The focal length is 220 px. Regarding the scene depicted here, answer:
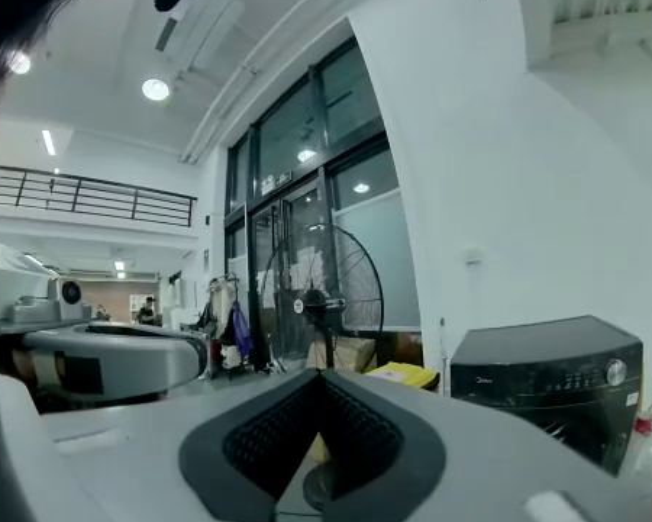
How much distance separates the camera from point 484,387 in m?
0.500

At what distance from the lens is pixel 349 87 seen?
2.335m

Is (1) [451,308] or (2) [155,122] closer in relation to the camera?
(1) [451,308]

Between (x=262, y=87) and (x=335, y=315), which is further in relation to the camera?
(x=262, y=87)

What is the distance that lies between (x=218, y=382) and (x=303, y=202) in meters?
2.612

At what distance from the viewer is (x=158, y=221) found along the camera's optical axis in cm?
382.7

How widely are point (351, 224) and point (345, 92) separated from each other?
1.788 meters

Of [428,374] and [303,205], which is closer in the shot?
[428,374]

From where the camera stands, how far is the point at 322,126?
247.7 cm

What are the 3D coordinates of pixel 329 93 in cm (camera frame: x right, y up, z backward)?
(5.7, 228.4, -256.6)

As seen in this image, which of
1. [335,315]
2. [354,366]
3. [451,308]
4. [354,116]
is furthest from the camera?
[354,116]

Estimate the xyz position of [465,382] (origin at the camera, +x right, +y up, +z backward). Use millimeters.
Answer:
(421, -362, -542)

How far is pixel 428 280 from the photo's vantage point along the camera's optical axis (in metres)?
1.329

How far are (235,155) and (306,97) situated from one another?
2053 mm

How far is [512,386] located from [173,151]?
6093 millimetres

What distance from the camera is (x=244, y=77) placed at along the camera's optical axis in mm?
2861

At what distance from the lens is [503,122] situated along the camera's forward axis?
1018mm

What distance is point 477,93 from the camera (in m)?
1.107

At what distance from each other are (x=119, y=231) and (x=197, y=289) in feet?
6.343

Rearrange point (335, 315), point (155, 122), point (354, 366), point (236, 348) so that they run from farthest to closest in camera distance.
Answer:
point (155, 122) → point (236, 348) → point (354, 366) → point (335, 315)

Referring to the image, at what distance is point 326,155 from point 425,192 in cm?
131.2

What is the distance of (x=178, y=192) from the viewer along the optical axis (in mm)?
4220

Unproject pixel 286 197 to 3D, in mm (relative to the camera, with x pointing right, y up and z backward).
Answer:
(-524, 834, -2799)
